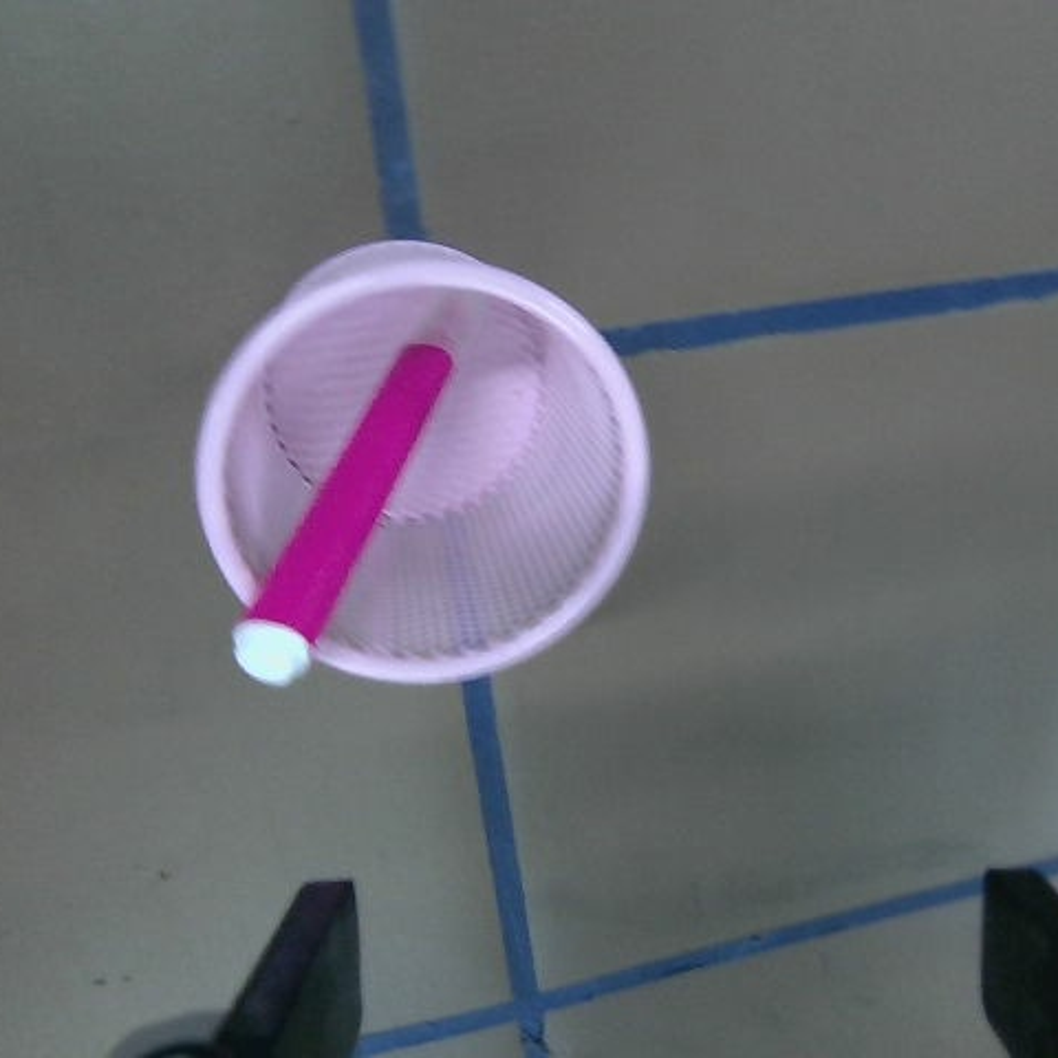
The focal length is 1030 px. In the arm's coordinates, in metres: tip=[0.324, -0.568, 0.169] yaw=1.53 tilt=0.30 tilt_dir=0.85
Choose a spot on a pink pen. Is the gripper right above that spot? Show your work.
Pink pen: at (298, 600)
Spot straight below the gripper: (494, 555)
Offset right in the image ~ -0.053 m
Offset up in the image ~ 0.029 m (as if seen from straight overhead; perspective puts the point's pixel below the landing spot)
Image right, in the arm's axes = (cos(yaw), sin(yaw)) = (cos(1.53), sin(1.53)) = (0.041, 0.999)
Image up, in the arm's axes = (-sin(yaw), cos(yaw)) = (-0.999, 0.041)
Move = offset right * image right + offset up * image up = -0.053 * (0.041, 0.999) + 0.029 * (-0.999, 0.041) = (-0.031, -0.052) m
Goal = tip + move = (0.324, -0.568) + (-0.031, -0.052) = (0.293, -0.620) m
Distance to move = sqrt((-0.031)**2 + (-0.052)**2) = 0.061 m
Lined up (within 0.02 m)? 0.061 >= 0.02, so no
